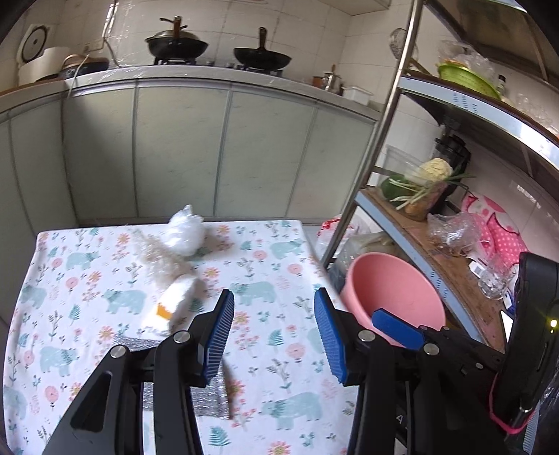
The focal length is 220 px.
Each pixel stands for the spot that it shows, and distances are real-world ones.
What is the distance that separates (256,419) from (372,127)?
128.9 centimetres

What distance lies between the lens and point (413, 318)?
15.75 inches

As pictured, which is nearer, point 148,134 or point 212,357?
point 212,357

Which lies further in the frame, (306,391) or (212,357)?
(306,391)

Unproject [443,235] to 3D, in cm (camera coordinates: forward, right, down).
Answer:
(43.1, 39.2, 1.3)

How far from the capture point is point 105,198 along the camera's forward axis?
32.72 inches

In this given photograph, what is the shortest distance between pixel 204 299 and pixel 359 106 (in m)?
1.109

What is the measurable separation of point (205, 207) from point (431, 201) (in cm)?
96.7

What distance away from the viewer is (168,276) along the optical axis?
24.9cm

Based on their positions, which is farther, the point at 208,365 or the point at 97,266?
the point at 97,266

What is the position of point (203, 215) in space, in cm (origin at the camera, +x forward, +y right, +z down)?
(109.3, -38.6, -6.4)

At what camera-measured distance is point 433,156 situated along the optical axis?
623 mm

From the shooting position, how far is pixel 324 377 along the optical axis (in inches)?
8.45

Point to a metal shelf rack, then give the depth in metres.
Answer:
(365,173), 0.648 metres

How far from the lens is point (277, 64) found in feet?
3.081

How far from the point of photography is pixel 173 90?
693 millimetres

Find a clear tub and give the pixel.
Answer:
[419,188]

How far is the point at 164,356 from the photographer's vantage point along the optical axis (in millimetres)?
60

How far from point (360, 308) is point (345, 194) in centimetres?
109.6
